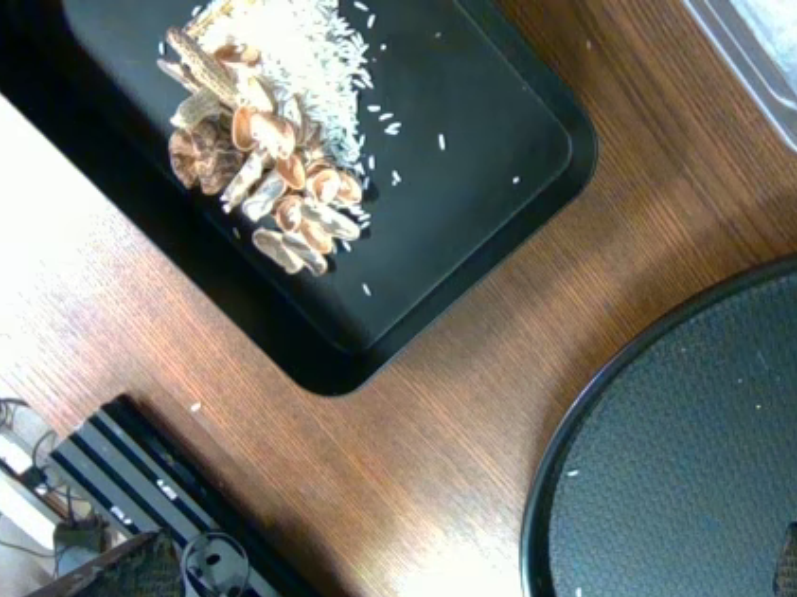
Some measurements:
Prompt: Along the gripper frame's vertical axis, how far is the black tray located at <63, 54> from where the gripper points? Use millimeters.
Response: 68 millimetres up

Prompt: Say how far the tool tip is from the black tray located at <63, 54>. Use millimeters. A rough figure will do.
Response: 351 millimetres

